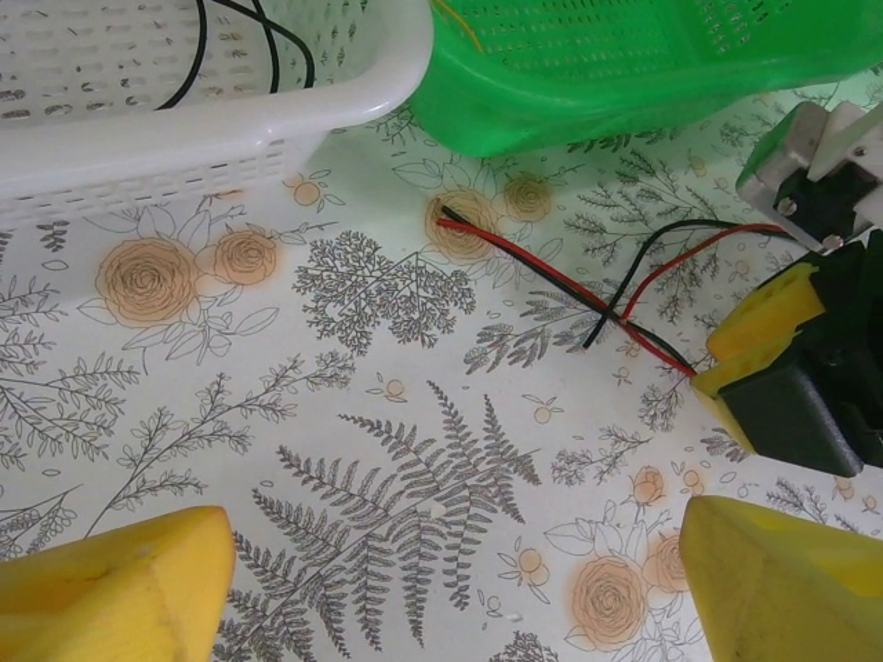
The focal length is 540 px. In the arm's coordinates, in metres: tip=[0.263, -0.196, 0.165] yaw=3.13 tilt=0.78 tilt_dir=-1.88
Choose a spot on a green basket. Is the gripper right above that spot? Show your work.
Green basket: at (569, 69)
Spot straight below the gripper: (360, 507)
Error right in the image ≈ 0.112 m
Error up in the image ≈ 0.242 m
Image right, in the arm's axes = (cos(yaw), sin(yaw)) = (cos(3.13), sin(3.13)) = (-1.000, 0.012)
Image up, in the arm's axes = (-sin(yaw), cos(yaw)) = (-0.012, -1.000)
Move = error right · image right + error up · image up = 0.112 · (-1.000, 0.012) + 0.242 · (-0.012, -1.000) = (-0.115, -0.241) m
New position = tip + move = (0.263, -0.196) + (-0.115, -0.241) = (0.148, -0.437) m
Distance to move = √((-0.115)² + (-0.241)²) = 0.267 m
Lined up (within 0.02 m)? 0.267 ≥ 0.02, so no
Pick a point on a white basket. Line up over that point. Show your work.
White basket: at (87, 65)
Spot straight below the gripper: (360, 507)
Error right in the image ≈ -0.130 m
Error up in the image ≈ 0.192 m
Image right, in the arm's axes = (cos(yaw), sin(yaw)) = (cos(3.13), sin(3.13)) = (-1.000, 0.012)
Image up, in the arm's axes = (-sin(yaw), cos(yaw)) = (-0.012, -1.000)
Move = error right · image right + error up · image up = -0.130 · (-1.000, 0.012) + 0.192 · (-0.012, -1.000) = (0.128, -0.194) m
New position = tip + move = (0.263, -0.196) + (0.128, -0.194) = (0.391, -0.390) m
Distance to move = √(0.128² + (-0.194)²) = 0.232 m
Lined up before moving (within 0.02 m)? 0.232 ≥ 0.02, so no
